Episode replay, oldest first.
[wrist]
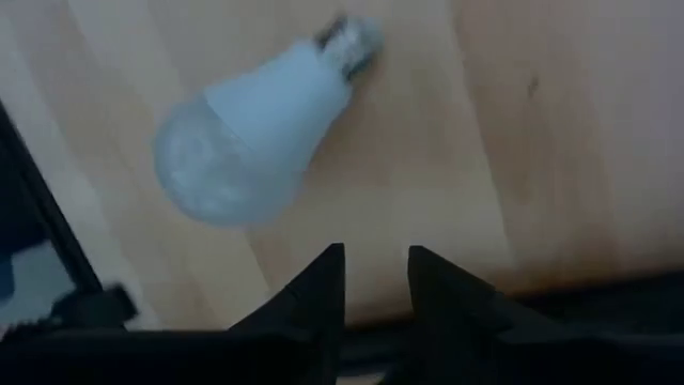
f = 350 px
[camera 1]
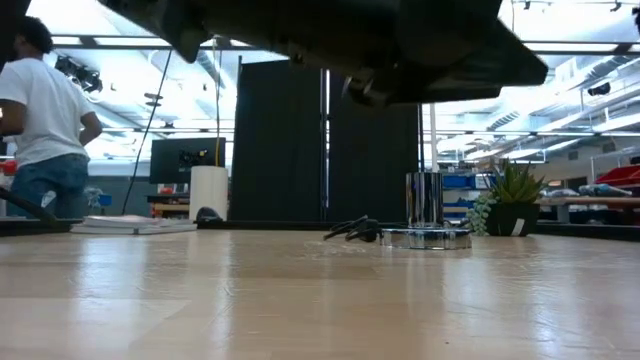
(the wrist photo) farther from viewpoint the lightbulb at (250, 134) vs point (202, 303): point (202, 303)
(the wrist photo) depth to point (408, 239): 181 mm
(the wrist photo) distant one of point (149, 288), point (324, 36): point (149, 288)
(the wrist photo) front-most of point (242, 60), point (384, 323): point (242, 60)
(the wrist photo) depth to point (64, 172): 212 mm
